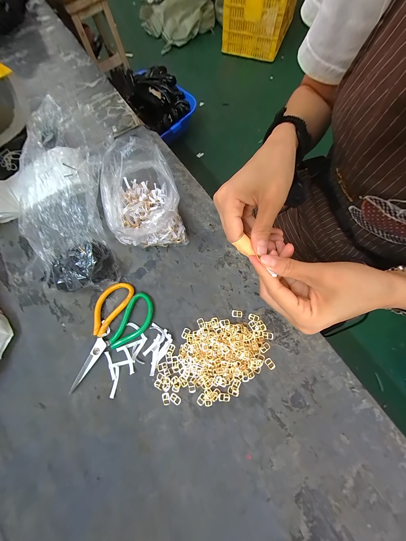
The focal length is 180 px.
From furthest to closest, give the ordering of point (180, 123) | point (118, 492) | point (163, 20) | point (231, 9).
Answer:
point (163, 20) > point (231, 9) > point (180, 123) > point (118, 492)

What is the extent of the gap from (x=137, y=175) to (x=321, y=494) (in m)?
0.584

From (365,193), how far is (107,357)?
1.435 ft

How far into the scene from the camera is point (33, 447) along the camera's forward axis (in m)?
0.285

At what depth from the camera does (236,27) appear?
133.9 cm

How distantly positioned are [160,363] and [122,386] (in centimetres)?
7.3

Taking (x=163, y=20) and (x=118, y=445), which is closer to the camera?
(x=118, y=445)

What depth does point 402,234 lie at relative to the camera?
0.210m

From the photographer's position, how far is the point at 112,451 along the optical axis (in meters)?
0.274

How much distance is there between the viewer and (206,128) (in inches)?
51.51

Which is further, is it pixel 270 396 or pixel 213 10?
pixel 213 10

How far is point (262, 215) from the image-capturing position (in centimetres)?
17.5

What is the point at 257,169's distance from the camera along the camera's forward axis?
166 mm

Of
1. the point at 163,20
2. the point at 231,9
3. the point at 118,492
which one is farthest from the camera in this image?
the point at 163,20

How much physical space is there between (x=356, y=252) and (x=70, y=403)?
21.23 inches

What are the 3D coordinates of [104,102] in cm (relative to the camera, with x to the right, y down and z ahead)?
(-23.6, -40.4, 42.4)

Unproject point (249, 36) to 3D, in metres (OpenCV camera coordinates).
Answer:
(0.364, -1.814, 1.368)

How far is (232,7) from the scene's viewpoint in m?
1.266

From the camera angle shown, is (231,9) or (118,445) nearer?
(118,445)

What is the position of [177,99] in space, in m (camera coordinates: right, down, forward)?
(-0.164, -1.118, 1.152)

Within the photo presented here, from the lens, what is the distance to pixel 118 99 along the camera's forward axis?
1.385 feet

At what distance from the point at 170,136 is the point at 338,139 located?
1241 millimetres

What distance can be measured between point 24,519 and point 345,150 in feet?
2.162
